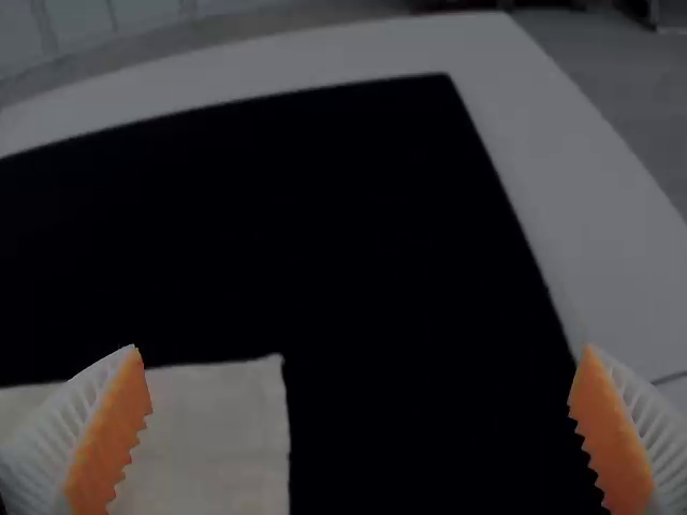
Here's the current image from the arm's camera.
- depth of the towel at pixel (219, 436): 0.395 meters
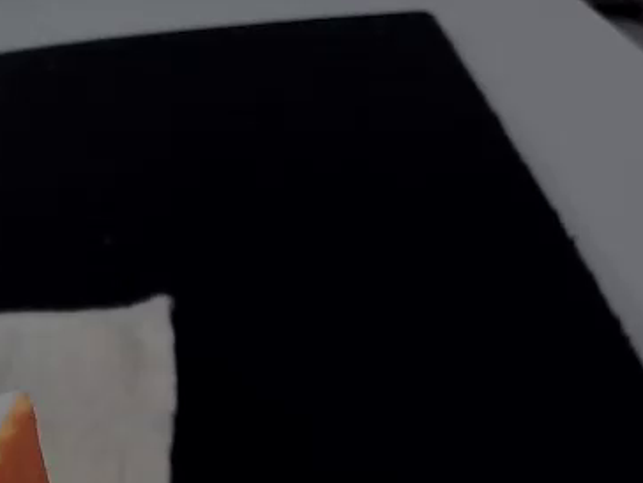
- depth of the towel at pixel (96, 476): 0.370 meters
